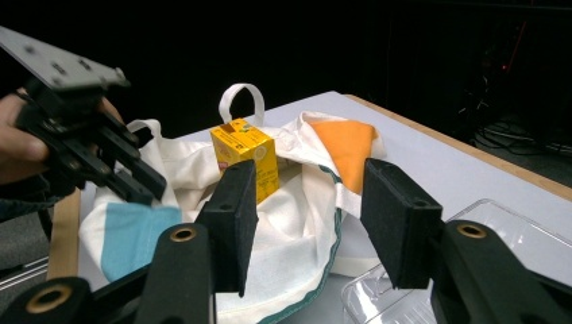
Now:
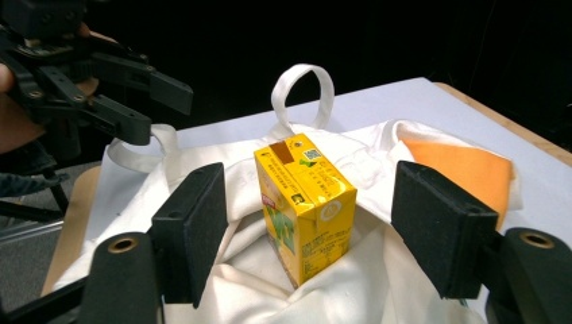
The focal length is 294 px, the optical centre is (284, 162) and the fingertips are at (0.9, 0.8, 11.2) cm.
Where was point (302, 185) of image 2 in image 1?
[241, 140]
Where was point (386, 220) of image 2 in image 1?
[302, 162]
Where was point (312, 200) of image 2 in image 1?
[248, 146]
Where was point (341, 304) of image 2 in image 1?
[280, 218]
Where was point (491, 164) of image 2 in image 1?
[360, 128]
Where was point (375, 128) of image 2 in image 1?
[293, 121]
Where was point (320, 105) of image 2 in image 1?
[255, 112]
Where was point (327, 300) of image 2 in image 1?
[270, 217]
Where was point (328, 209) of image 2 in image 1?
[258, 151]
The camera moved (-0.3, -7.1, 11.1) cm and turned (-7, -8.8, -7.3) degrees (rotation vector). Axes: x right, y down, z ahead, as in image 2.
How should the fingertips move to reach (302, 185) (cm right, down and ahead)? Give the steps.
Match in image 1: (241, 140)
Lens distortion: small
With the camera's turn undone = (241, 140) rotated by (7, 8.8, 7.3) degrees = (292, 101)
Parallax in y = 101 - 185 = -84 px
Pixels from centre = 101 - 162 = -61 px
Depth = (focal length · move down - pixels from centre · move ahead) / parallax = (294 · (-7.1) - (-61) · 11.1) / (-84) = (-2087.4 - (-677.1)) / (-84) = -1410.3 / (-84) = 16.8 cm
Right of the camera = (x - centre x) · depth / focal length = (302 - 284) · 16.8 / 294 = 1.0 cm
Down from the camera = (y - centre y) · depth / focal length = (185 - 162) · 16.8 / 294 = 1.3 cm
Offset = (right, down, depth) - fingertips = (1.0, 1.3, 16.8) - (0.9, 0.8, 11.2) = (0.1, 0.5, 5.6) cm
Would the fingertips close on that exact spot? no
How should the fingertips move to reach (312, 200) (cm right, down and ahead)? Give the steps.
Match in image 1: (248, 146)
Lens distortion: small
With the camera's turn undone = (248, 146) rotated by (7, 8.8, 7.3) degrees = (298, 108)
Parallax in y = 108 - 200 = -92 px
Pixels from centre = 108 - 162 = -54 px
Depth = (focal length · move down - pixels from centre · move ahead) / parallax = (294 · (-7.1) - (-54) · 11.1) / (-92) = (-2087.4 - (-599.4)) / (-92) = -1488 / (-92) = 16.2 cm
Right of the camera = (x - centre x) · depth / focal length = (312 - 284) · 16.2 / 294 = 1.5 cm
Down from the camera = (y - centre y) · depth / focal length = (200 - 162) · 16.2 / 294 = 2.1 cm
Offset = (right, down, depth) - fingertips = (1.5, 2.1, 16.2) - (0.9, 0.8, 11.2) = (0.6, 1.3, 5.0) cm
Would the fingertips close on that exact spot? no
